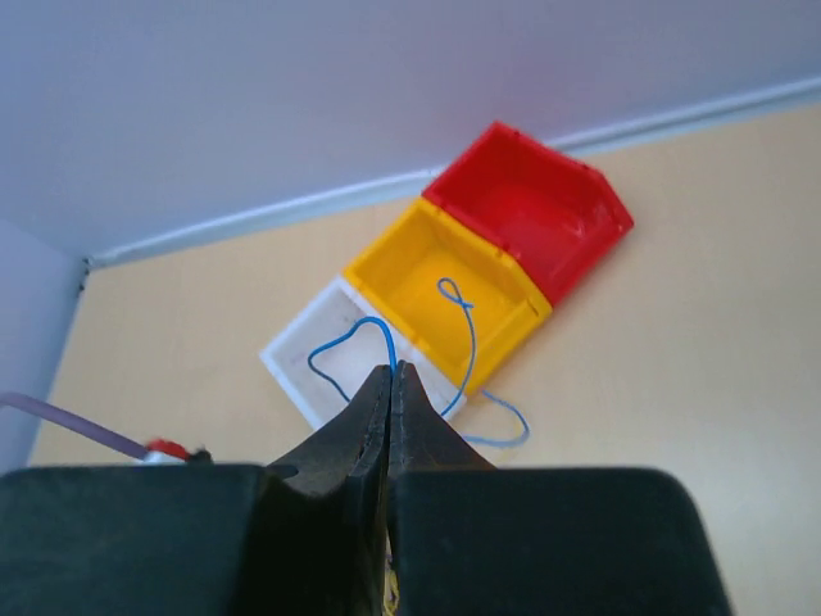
The distance from the red bin at (526, 212) to the yellow bin at (436, 263) is 11.4 centimetres.
The true length of the red bin at (526, 212), not its pixel size, is 18.1 centimetres.
The distance from the camera to the yellow bin at (436, 263) is 57.4 centimetres.
The photo places the red bin at (526, 212) at a depth of 56.1 centimetres.
